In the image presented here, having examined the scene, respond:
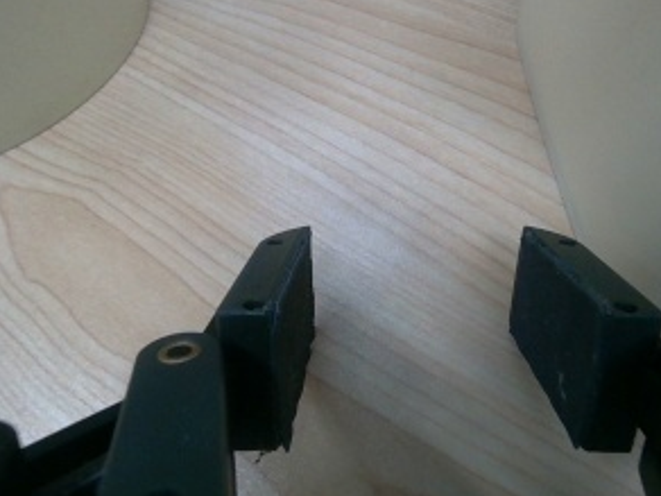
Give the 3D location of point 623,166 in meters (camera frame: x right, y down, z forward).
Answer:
(0.061, -0.017, 0.098)

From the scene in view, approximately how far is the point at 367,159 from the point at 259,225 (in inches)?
1.37

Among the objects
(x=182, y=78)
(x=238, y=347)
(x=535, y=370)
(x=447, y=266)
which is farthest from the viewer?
(x=182, y=78)

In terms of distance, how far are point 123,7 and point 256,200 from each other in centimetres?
8.9

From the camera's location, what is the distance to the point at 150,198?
13.7cm

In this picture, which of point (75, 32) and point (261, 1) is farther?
point (261, 1)

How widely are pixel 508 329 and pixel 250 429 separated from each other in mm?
62

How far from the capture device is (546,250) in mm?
81

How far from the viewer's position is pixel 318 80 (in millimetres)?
154

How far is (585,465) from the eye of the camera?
91 mm

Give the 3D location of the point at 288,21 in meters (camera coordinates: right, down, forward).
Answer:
(-0.014, -0.078, 0.170)

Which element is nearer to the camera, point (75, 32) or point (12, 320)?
point (12, 320)

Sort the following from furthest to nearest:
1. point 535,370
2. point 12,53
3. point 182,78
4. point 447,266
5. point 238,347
point 182,78, point 12,53, point 447,266, point 535,370, point 238,347

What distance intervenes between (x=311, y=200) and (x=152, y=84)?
0.235 ft

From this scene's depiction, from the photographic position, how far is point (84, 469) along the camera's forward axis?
6.4 centimetres

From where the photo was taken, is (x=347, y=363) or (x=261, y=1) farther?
(x=261, y=1)

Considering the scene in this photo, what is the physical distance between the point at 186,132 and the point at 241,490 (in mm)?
99

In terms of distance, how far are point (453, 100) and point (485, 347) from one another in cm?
7.6

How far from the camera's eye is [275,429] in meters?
0.073

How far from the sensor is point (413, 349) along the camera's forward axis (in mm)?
107

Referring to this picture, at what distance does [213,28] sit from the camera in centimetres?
17.3

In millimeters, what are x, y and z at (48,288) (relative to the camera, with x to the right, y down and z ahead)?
(-69, 10, 125)

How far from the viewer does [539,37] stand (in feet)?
0.448
